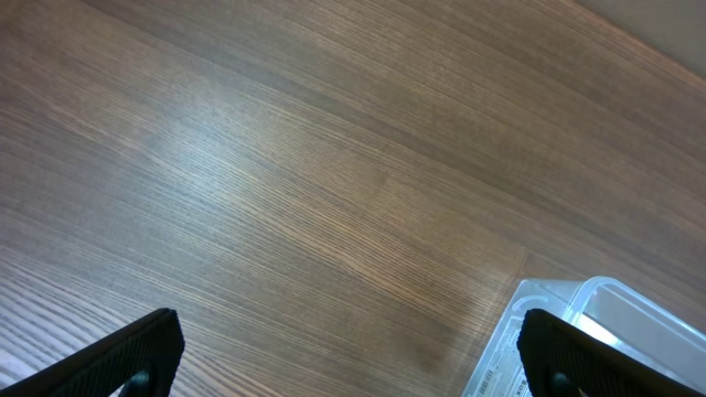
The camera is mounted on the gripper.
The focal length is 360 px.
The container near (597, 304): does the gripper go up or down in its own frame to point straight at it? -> down
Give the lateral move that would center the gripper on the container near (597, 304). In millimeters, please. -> 249 right
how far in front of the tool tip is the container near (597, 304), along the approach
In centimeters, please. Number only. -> 20.8
